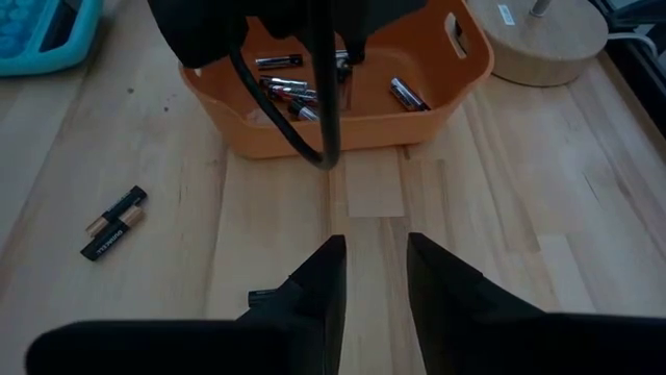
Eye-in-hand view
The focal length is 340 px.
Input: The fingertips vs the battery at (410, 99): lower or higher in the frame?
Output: The fingertips are lower in the frame.
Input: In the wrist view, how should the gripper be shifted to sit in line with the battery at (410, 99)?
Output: Correction is 5.4 cm to the right and 2.6 cm up.
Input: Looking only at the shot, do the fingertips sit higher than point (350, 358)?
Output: Yes.
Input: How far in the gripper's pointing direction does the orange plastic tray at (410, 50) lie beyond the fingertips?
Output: Approximately 25.3 cm.
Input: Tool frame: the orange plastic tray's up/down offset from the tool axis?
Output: A correction of 6.7 cm up.
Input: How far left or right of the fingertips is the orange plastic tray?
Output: 6.1 cm to the right or so.
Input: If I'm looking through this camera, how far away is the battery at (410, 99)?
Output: It's 29.0 cm away.
